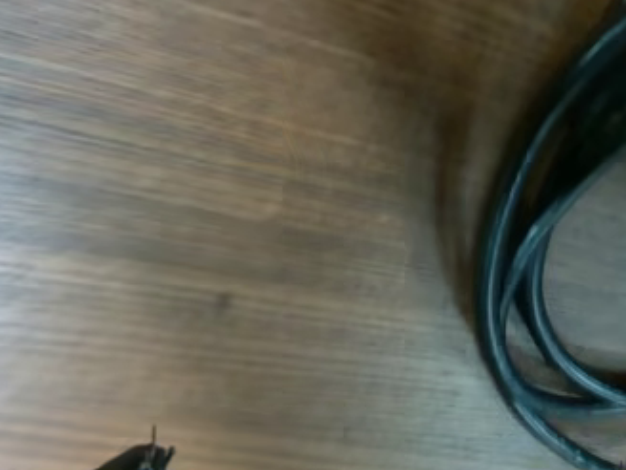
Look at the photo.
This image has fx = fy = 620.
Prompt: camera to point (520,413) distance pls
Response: approx. 15.0 cm

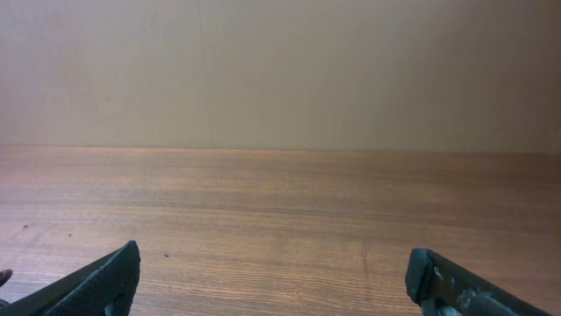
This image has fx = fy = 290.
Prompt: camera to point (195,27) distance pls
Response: approx. 55.0 cm

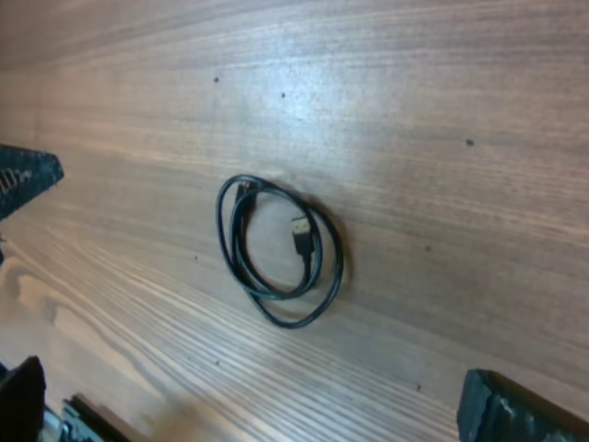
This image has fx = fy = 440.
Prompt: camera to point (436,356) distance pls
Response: approx. 31.8 cm

